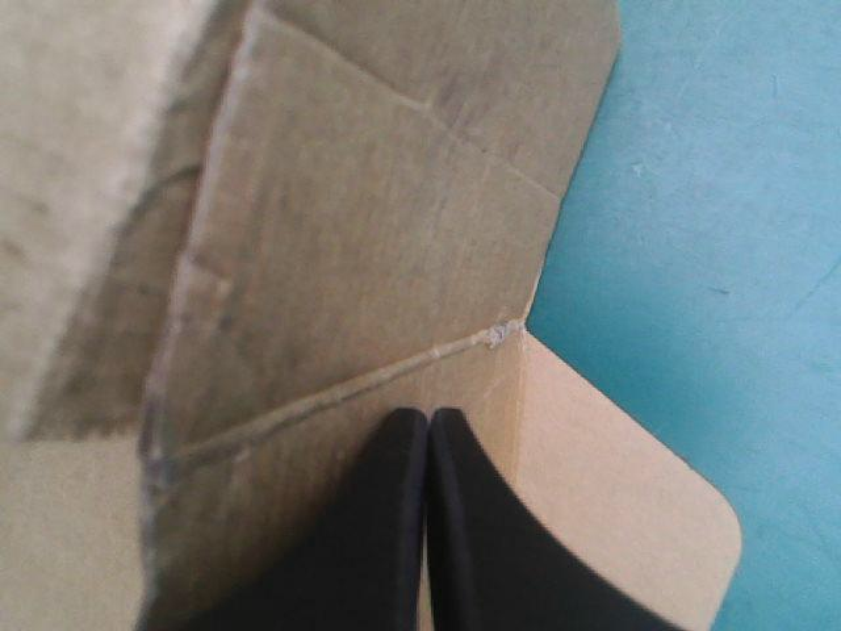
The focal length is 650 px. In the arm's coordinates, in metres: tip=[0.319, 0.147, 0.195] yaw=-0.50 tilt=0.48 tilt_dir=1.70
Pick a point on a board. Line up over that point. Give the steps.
Board: pixel (342, 264)
Spot straight below the gripper: (498, 396)
Error right in the image ≈ -0.003 m
Error up in the image ≈ 0.034 m
Image right, in the arm's axes = (cos(yaw), sin(yaw)) = (cos(-0.50), sin(-0.50)) = (0.878, -0.479)
Image up, in the arm's axes = (-sin(yaw), cos(yaw)) = (0.479, 0.878)
Move = error right × image right + error up × image up = -0.003 × (0.878, -0.479) + 0.034 × (0.479, 0.878) = (0.014, 0.031) m
Target = tip + move = (0.319, 0.147) + (0.014, 0.031) = (0.333, 0.178) m
Length of the move = √(0.014² + 0.031²) = 0.034 m
Lined up before the move (within 0.02 m)? 0.034 ≥ 0.02, so no
